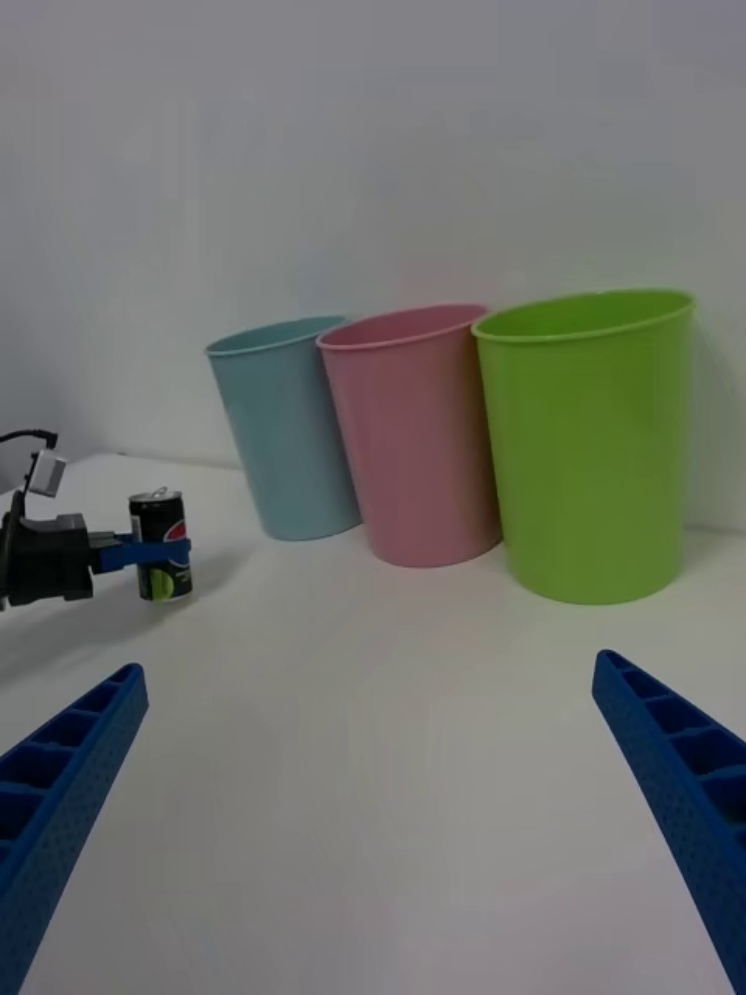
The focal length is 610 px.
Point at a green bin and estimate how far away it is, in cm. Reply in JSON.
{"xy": [589, 426], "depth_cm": 40.1}
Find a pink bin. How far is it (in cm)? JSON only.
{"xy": [411, 409], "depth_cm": 49.7}
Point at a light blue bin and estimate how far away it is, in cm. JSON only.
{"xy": [275, 395], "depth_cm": 59.9}
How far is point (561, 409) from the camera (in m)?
0.403
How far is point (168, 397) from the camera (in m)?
0.933
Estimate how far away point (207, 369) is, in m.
0.848
